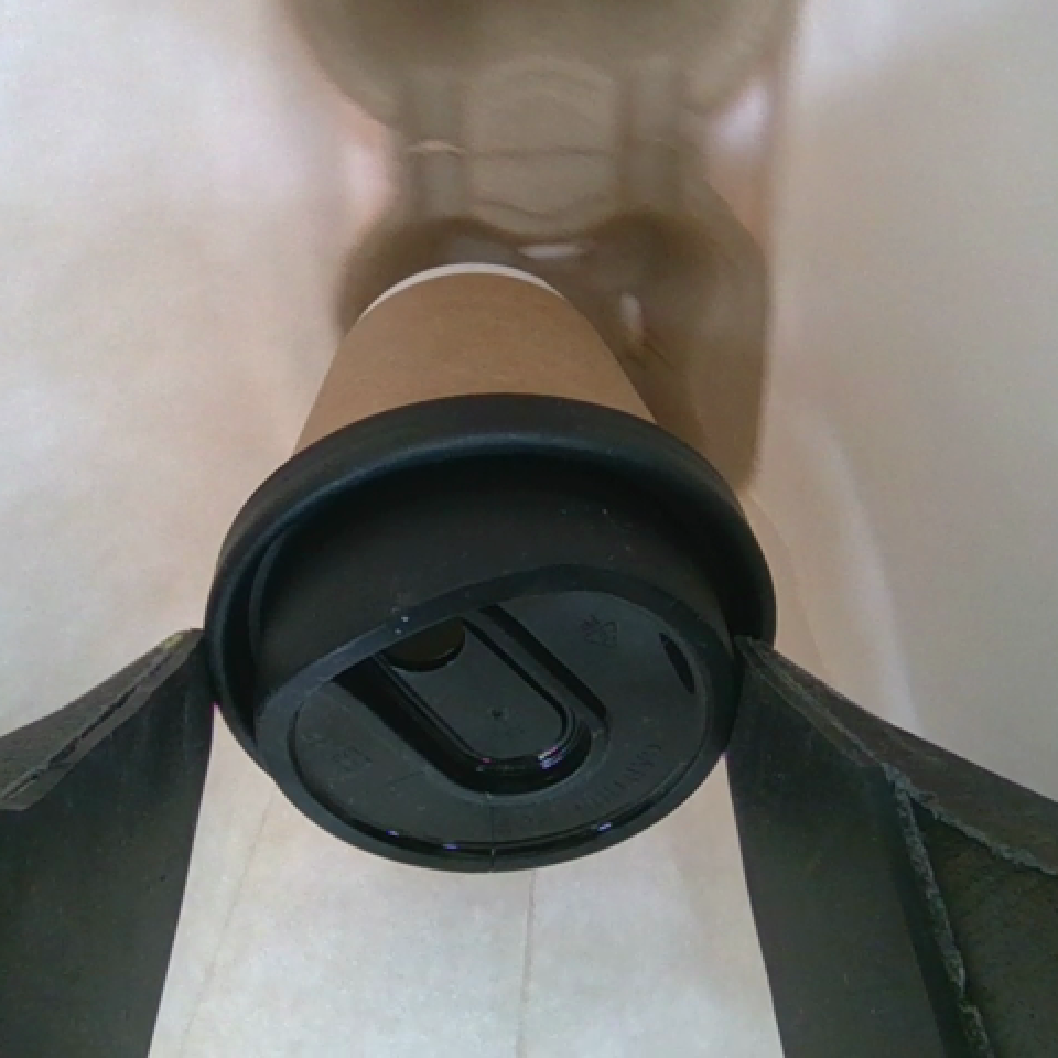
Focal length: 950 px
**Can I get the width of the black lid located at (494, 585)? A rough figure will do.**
About 0.08 m, judging by the image.

